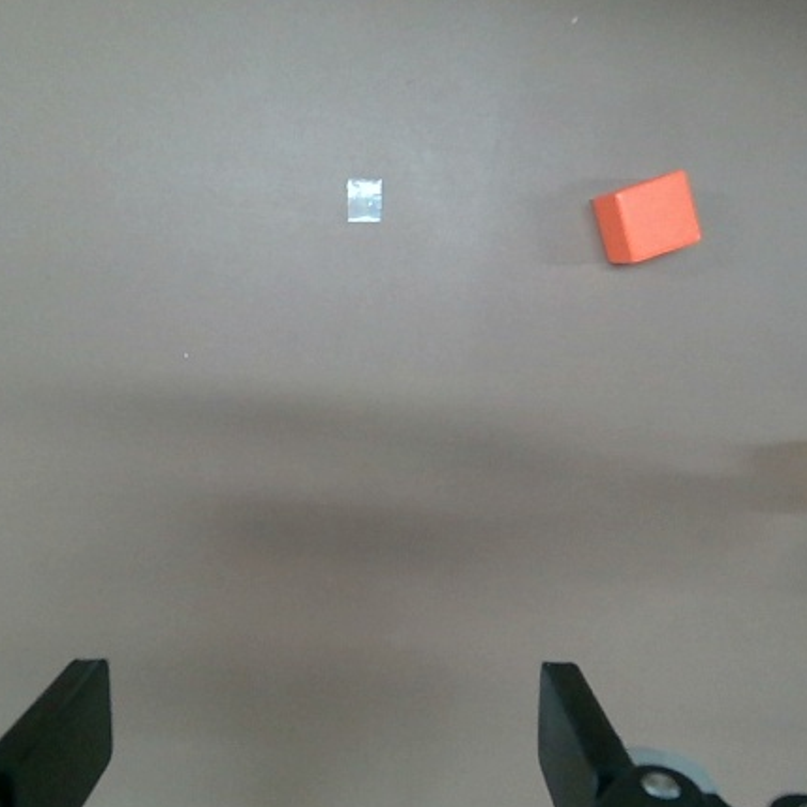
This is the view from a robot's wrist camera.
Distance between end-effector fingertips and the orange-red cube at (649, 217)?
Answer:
41.5 cm
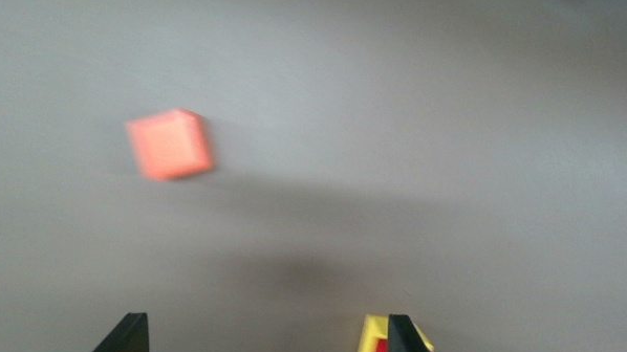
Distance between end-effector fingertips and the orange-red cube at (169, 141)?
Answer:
21.6 cm
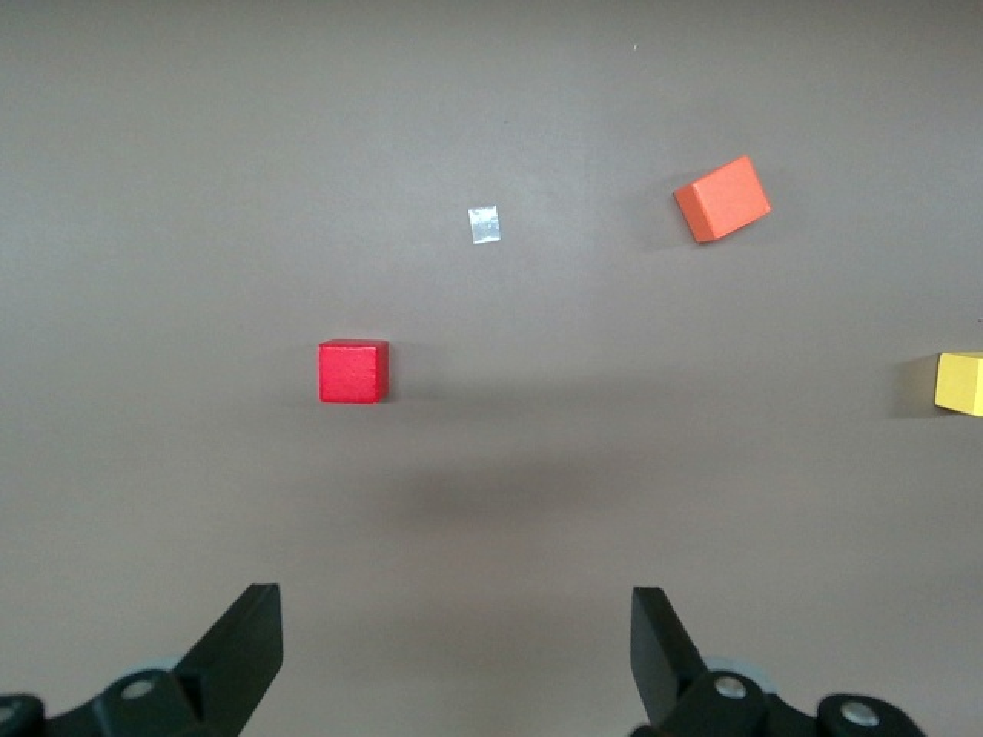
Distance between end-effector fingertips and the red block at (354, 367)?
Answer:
33.7 cm
